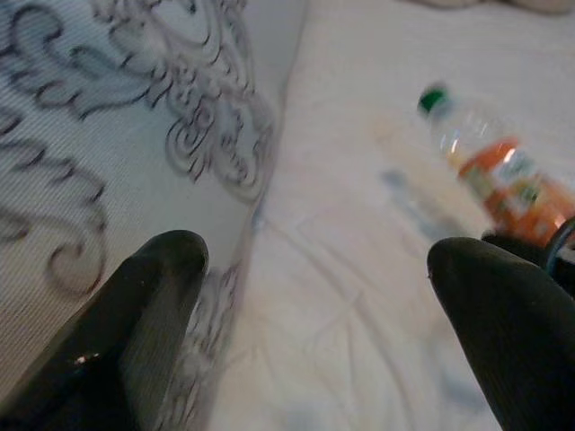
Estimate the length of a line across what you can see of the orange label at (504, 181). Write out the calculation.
Real span ~ 9.3 cm
Edge pixels: (477, 154), (555, 231)
Span in pixels = sqrt((555 - 477)**2 + (231 - 154)**2) = 110 px
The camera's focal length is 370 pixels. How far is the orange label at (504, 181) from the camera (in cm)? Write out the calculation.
Depth = focal length * real span / span in pixels = 370 * 9.3 / 110 = 31.3 cm
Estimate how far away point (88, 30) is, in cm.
11.7
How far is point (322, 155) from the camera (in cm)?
45.6
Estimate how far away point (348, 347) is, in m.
0.296
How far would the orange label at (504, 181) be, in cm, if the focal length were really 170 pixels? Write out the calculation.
Depth = focal length * real span / span in pixels = 170 * 9.3 / 110 = 14.4 cm
